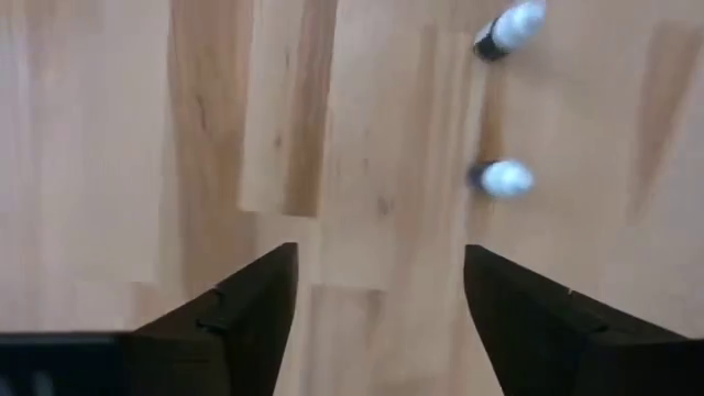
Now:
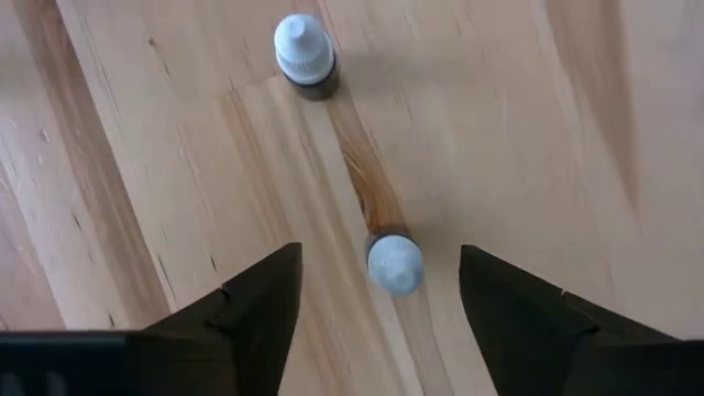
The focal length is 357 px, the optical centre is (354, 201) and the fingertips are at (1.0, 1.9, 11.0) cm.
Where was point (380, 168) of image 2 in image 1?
[501, 128]
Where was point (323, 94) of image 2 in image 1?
[492, 57]
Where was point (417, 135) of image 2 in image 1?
[534, 118]
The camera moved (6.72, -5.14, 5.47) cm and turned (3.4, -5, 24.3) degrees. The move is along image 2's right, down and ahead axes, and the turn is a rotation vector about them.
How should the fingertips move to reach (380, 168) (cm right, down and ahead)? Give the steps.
Match in image 1: (501, 128)
Lens distortion: small
With the camera's turn undone = (501, 128) rotated by (-3.4, 5, -24.3) degrees = (495, 86)
Disparity in x = 495 - 380 = 115 px
Pixels from centre = 495 - 354 = 141 px
Depth = (focal length · move right - pixels from centre · move ahead) / disparity = (357 · 6.72 - 141 · 5.47) / 115 = (2399.04 - 771.27) / 115 = 1627.77 / 115 = 14.2 cm
Right of the camera = (x - centre x) · depth / focal length = (380 - 354) · 14.2 / 357 = 1.0 cm
Down from the camera = (y - centre y) · depth / focal length = (168 - 201) · 14.2 / 357 = -1.3 cm
Offset = (right, down, depth) - fingertips = (1.0, -1.3, 14.2) - (1.0, 1.9, 11.0) = (0.0, -3.2, 3.2) cm
Would closing now pinch that exact spot? no
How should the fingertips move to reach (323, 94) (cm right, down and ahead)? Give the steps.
Match in image 1: (492, 57)
Lens distortion: small
With the camera's turn undone = (492, 57) rotated by (-3.4, 5, -24.3) degrees = (455, 26)
Disparity in x = 455 - 323 = 132 px
Pixels from centre = 455 - 354 = 101 px
Depth = (focal length · move right - pixels from centre · move ahead) / disparity = (357 · 6.72 - 101 · 5.47) / 132 = (2399.04 - 552.47) / 132 = 1846.57 / 132 = 14.0 cm
Right of the camera = (x - centre x) · depth / focal length = (323 - 354) · 14.0 / 357 = -1.2 cm
Down from the camera = (y - centre y) · depth / focal length = (94 - 201) · 14.0 / 357 = -4.2 cm
Offset = (right, down, depth) - fingertips = (-1.2, -4.2, 14.0) - (1.0, 1.9, 11.0) = (-2.2, -6.1, 3.0) cm
Would closing now pinch that exact spot? no
